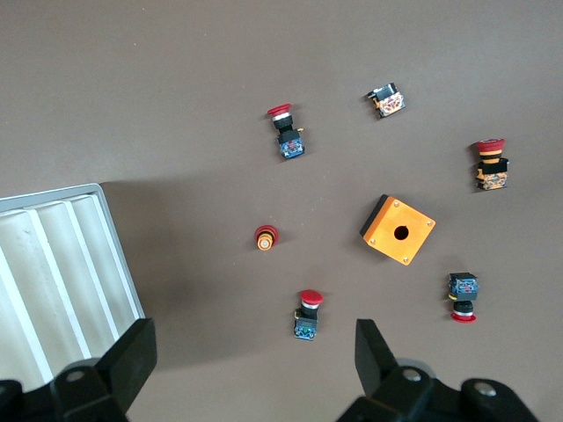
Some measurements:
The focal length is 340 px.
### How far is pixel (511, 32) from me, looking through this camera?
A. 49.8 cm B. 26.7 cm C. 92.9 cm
A.

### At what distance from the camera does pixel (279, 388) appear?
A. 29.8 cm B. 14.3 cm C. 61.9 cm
C.

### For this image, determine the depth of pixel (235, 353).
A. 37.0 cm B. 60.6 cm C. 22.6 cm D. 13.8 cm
B.

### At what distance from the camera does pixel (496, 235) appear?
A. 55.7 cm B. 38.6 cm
A.

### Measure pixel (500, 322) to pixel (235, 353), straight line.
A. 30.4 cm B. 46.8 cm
B.

